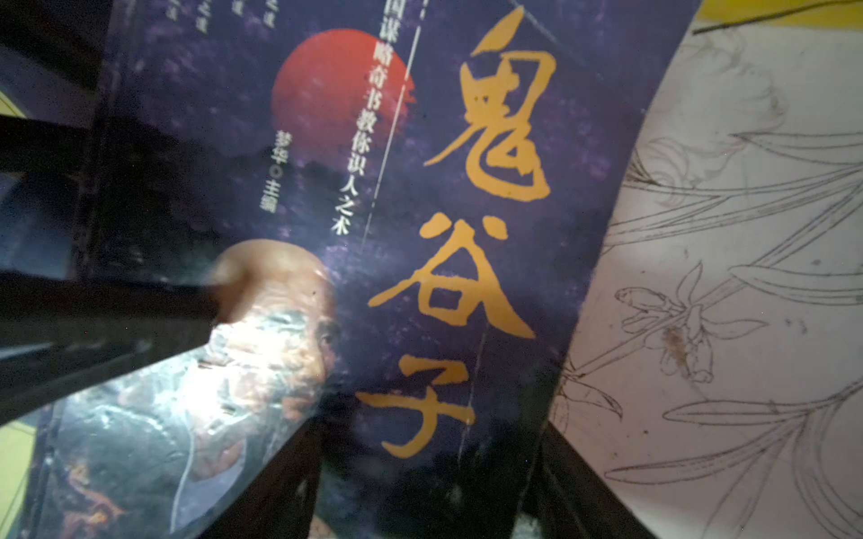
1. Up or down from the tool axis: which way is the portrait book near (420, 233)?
Up.
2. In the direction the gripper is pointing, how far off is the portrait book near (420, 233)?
1.8 centimetres.
